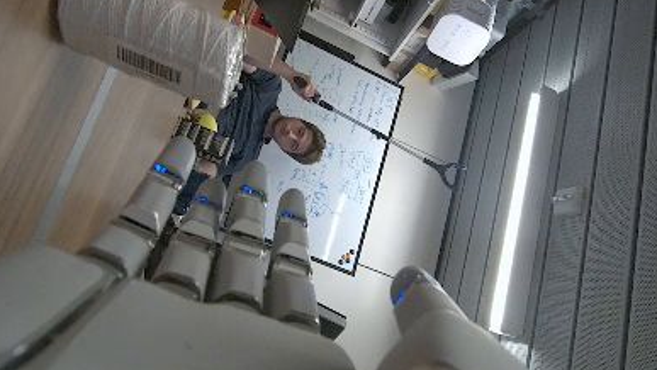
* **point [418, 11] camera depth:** 2.3 m
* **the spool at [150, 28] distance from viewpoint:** 0.2 m
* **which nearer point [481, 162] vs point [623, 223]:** point [623, 223]
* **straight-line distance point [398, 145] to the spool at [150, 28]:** 2.4 m
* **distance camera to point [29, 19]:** 0.2 m
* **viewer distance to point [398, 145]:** 2.6 m
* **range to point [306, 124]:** 1.7 m
